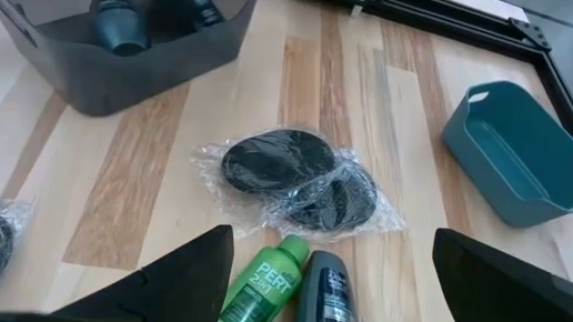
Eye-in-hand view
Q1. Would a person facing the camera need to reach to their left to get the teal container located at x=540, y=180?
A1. yes

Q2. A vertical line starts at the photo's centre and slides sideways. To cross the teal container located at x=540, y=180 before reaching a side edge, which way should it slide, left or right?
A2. right

